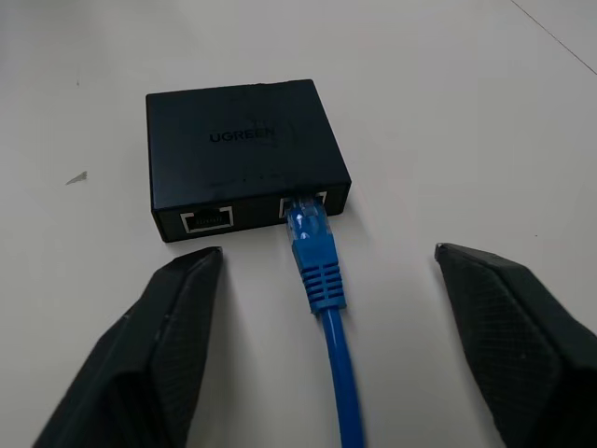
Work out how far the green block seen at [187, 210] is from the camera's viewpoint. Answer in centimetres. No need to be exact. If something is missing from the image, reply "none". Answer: none
